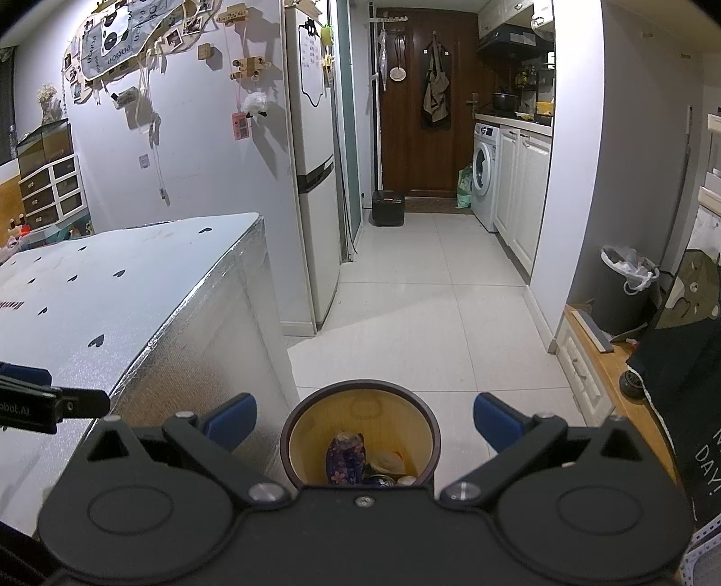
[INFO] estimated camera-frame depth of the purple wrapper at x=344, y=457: 23 in
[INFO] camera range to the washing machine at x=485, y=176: 91 in
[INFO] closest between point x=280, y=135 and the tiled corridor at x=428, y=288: point x=280, y=135
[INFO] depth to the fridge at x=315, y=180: 50 in
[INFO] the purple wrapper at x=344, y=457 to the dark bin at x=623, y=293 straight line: 41 in
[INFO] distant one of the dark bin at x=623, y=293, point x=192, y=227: the dark bin at x=623, y=293
